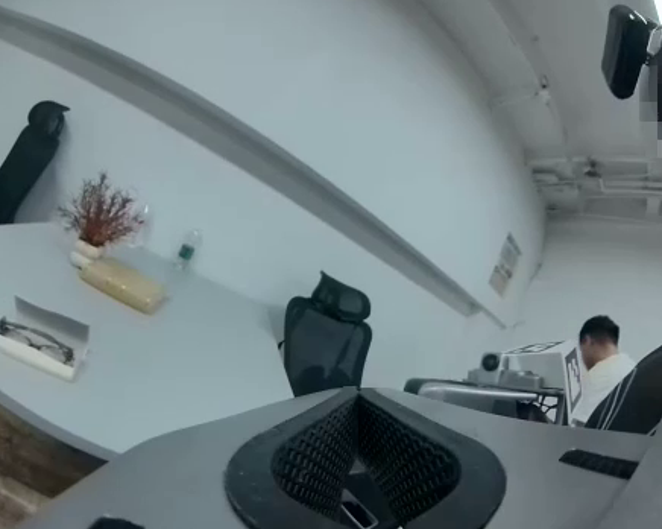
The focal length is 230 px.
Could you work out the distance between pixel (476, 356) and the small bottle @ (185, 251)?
Roughly 274.0 centimeters.
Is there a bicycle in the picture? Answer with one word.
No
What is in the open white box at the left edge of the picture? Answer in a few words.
A pair of glasses
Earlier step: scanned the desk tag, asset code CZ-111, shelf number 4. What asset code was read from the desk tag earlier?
The asset code read from the desk tag was CZ-111.
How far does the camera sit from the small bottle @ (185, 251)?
Roughly 100.9 centimeters.
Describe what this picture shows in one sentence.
A tilted view of a white-walled office shows a dark gripper at the bottom, desks with a few items on them, black office chairs, and a person in a white top in the background.
